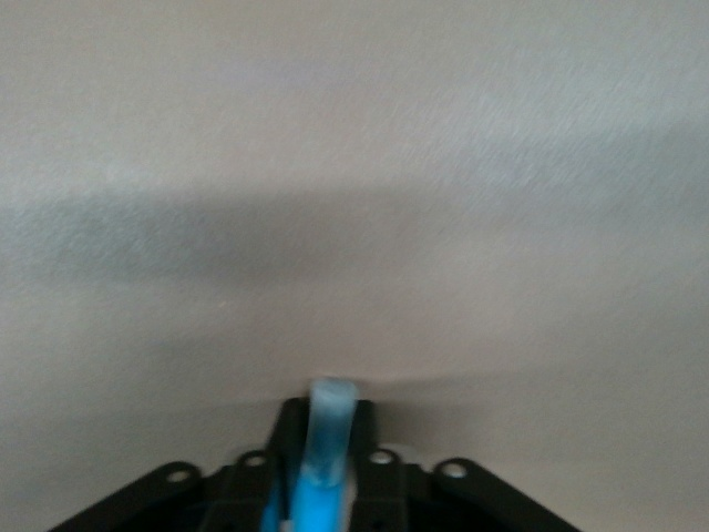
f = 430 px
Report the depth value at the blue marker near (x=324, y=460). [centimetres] It's 14.0 centimetres away.
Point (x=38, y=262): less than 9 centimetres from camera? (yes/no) No
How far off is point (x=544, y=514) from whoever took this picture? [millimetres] Looks like 92 millimetres.
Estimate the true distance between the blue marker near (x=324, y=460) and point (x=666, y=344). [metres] Somewhere around 0.126 metres.
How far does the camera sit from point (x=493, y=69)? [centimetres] Around 13.6 centimetres.
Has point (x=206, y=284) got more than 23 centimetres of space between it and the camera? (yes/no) No
